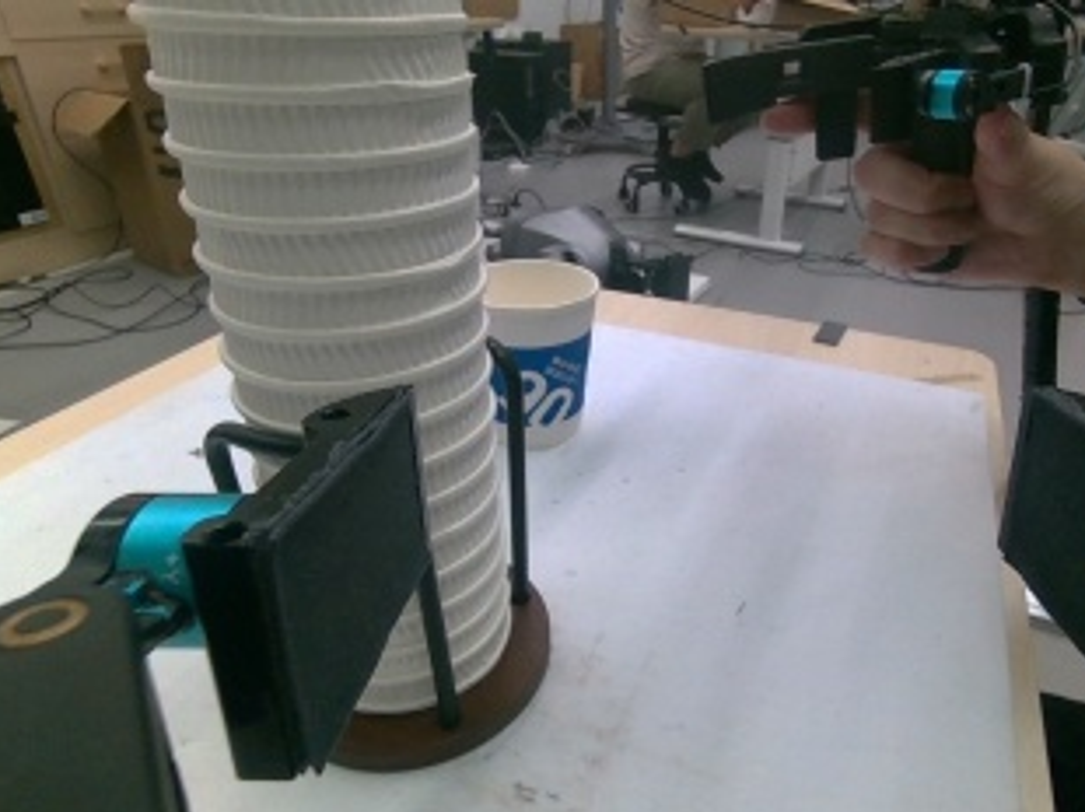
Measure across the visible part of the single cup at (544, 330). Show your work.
Real size ≈ 11.0 cm
Edge pixels: (544, 260), (544, 446)
Size in the image = 446 - 260 = 186 px
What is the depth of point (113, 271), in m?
2.377
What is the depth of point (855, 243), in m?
2.878
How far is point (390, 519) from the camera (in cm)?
8.6
